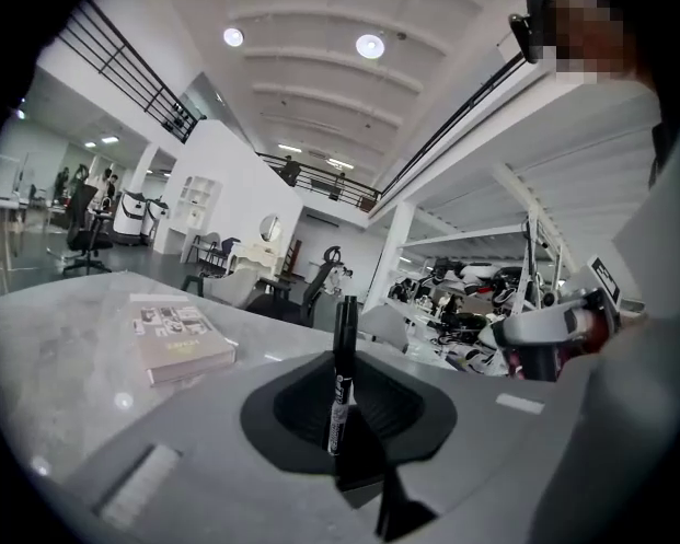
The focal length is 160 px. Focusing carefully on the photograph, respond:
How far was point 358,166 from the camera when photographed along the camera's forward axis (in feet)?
25.009

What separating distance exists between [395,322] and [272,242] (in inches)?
118.01

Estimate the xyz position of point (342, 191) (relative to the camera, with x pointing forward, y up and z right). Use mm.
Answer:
(5473, 2857, 71)

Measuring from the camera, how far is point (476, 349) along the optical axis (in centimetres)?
80.2

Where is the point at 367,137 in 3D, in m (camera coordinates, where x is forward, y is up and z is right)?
(5.593, 5.503, 1.097)

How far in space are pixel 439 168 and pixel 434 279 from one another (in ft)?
4.698

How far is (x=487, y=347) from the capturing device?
0.779 m

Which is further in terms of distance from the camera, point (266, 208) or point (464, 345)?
point (266, 208)

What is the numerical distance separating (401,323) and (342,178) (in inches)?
208.14

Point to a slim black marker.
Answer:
[341, 389]

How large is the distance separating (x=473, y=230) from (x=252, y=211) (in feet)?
16.155

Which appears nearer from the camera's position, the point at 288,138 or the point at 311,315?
the point at 311,315

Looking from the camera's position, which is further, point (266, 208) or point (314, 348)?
point (266, 208)

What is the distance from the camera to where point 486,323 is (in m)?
1.035

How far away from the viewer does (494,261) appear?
1391 mm

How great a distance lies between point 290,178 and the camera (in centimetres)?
513.3

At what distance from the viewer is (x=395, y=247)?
2658 millimetres

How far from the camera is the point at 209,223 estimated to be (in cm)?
316.2
